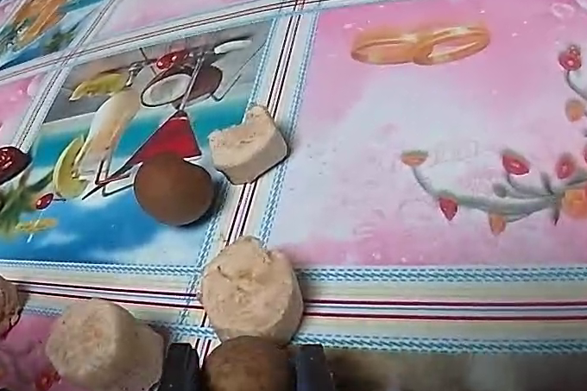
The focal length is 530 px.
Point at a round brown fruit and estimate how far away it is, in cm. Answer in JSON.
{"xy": [173, 188], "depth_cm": 16.4}
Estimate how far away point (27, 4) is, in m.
0.409
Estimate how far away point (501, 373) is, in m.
0.111
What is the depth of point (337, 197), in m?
0.160
